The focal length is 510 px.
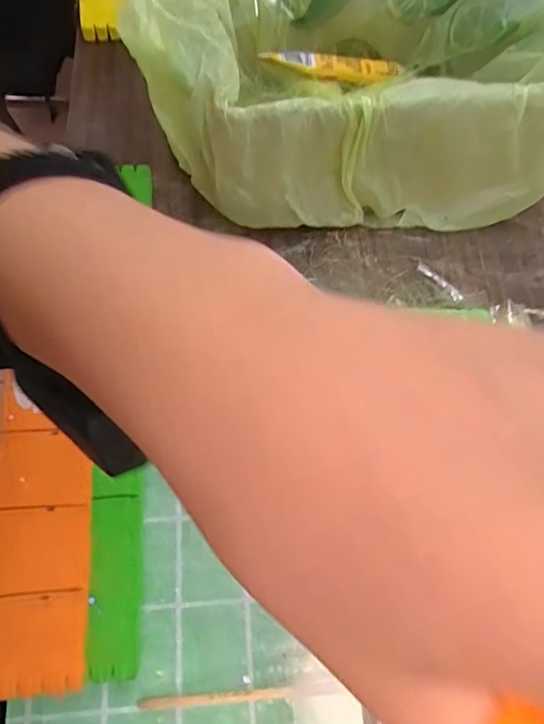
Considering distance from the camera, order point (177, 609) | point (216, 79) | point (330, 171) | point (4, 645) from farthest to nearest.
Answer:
point (330, 171)
point (216, 79)
point (177, 609)
point (4, 645)

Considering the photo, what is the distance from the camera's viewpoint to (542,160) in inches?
14.25

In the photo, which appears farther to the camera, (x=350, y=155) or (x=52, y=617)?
(x=350, y=155)

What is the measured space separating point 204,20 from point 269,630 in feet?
1.229

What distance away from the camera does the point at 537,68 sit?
33.7 cm

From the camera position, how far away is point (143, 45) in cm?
32.3

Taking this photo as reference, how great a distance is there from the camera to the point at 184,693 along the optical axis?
265 millimetres

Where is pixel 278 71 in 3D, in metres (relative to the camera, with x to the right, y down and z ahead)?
(0.004, -0.202, 0.353)

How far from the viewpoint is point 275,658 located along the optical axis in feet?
0.905

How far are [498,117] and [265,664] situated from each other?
364mm

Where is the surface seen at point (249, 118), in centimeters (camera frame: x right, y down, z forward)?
(-1.4, -15.0, 31.2)

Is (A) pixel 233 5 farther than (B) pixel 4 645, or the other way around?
(A) pixel 233 5

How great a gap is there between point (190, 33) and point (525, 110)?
0.220 metres

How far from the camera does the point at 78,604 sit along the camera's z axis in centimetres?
25.9

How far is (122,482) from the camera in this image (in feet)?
0.965

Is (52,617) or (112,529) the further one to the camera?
(112,529)

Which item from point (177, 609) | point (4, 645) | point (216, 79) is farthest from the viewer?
point (216, 79)

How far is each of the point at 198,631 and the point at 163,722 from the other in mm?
45

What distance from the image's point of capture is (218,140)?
1.094 ft

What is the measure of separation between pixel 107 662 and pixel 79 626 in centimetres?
2.8

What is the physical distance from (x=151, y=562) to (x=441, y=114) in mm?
331

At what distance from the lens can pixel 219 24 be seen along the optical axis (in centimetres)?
33.2

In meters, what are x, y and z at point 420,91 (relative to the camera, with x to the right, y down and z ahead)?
(0.093, -0.168, 0.316)
